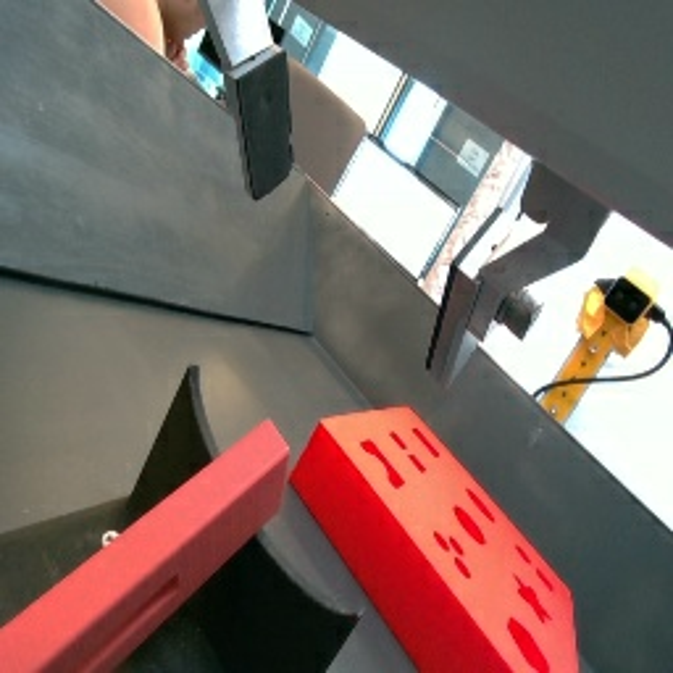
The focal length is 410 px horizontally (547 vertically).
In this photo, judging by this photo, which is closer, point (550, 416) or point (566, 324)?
point (550, 416)

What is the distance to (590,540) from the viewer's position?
48.7cm

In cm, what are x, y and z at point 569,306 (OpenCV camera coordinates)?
(59.6, -5.6, 101.0)

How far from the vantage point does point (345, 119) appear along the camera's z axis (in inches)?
60.05

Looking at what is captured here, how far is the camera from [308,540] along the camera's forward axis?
0.999 ft

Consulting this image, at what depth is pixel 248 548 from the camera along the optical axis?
18.4cm

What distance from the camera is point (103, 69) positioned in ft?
1.22

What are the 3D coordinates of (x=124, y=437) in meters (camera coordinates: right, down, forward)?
(-0.129, 0.048, 0.259)

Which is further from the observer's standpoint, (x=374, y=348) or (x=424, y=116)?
(x=424, y=116)

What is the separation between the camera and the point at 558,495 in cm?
50.7

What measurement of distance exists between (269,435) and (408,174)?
213.6 centimetres

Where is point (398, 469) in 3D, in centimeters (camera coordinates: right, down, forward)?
(6.1, 8.8, 36.2)

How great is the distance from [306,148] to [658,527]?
4.463 ft

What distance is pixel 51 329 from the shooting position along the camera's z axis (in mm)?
282

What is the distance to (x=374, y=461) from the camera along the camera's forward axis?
34.2 centimetres

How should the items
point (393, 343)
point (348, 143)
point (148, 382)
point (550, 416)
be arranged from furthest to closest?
1. point (348, 143)
2. point (393, 343)
3. point (550, 416)
4. point (148, 382)

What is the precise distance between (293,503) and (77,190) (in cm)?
26.1

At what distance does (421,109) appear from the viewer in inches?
168.54

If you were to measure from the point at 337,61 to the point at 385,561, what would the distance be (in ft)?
17.62

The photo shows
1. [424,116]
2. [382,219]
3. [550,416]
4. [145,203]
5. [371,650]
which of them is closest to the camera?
[371,650]

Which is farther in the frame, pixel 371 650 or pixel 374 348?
pixel 374 348

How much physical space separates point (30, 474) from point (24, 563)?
0.153 feet

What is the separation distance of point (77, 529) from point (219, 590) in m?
0.07
